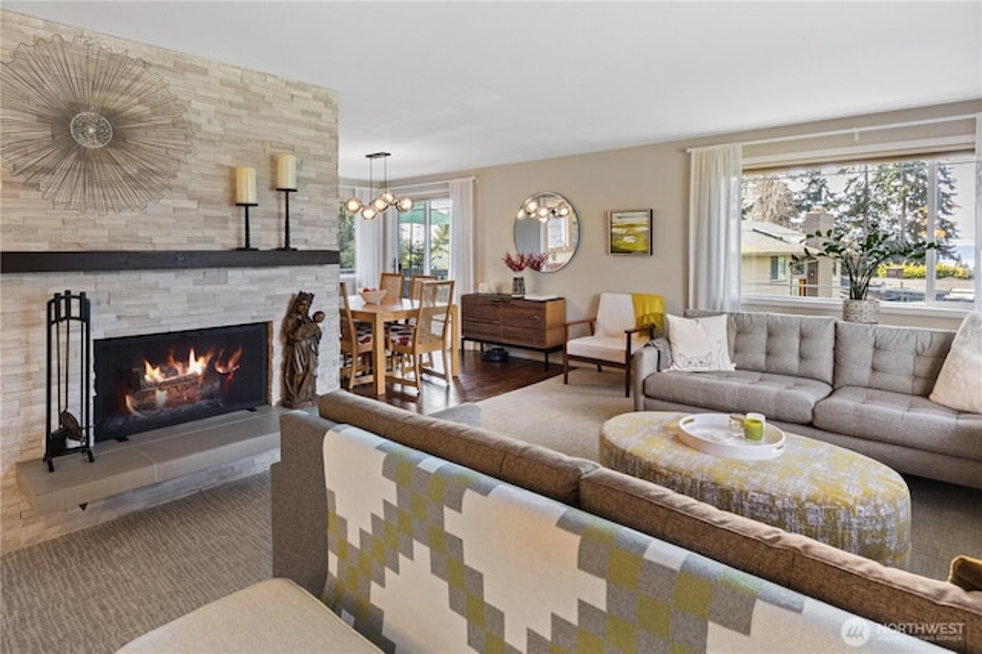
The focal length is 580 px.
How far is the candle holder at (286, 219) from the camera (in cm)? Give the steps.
Endpoints: (287, 189), (287, 250)
Actual size ≈ 38.6 cm
Size in the image = 250 − 189 = 61 px
Distance = focal length × actual size ÷ size in the image = 580 × 38.6 ÷ 61 = 367.0 cm
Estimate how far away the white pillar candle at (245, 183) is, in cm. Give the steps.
Endpoints: (245, 166), (245, 205)
Actual size ≈ 21.9 cm
Size in the image = 205 − 166 = 39 px
Distance = focal length × actual size ÷ size in the image = 580 × 21.9 ÷ 39 = 325.7 cm
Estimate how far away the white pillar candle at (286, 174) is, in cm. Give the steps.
Endpoints: (285, 153), (286, 190)
Actual size ≈ 22.5 cm
Size in the image = √((286 − 285)² + (190 − 153)²) = 37 px
Distance = focal length × actual size ÷ size in the image = 580 × 22.5 ÷ 37 = 352.7 cm
